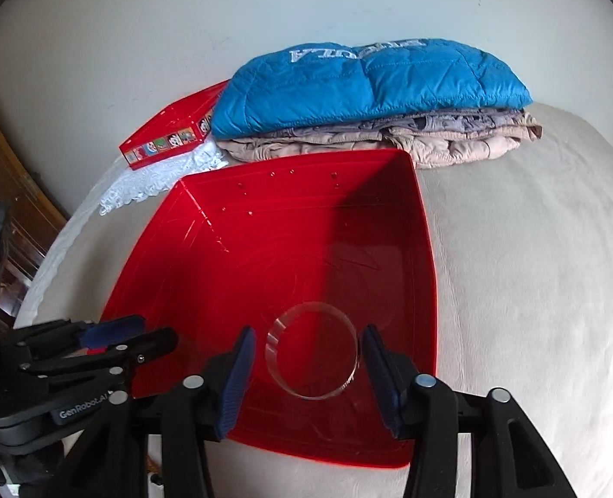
The scene depth at the surface at (120, 374) is 3.3 inches.
The range from the camera to the surface at (316, 486) is 4.8 inches.
From the look of it, the surface at (465, 159) is 10.4 inches from the camera.
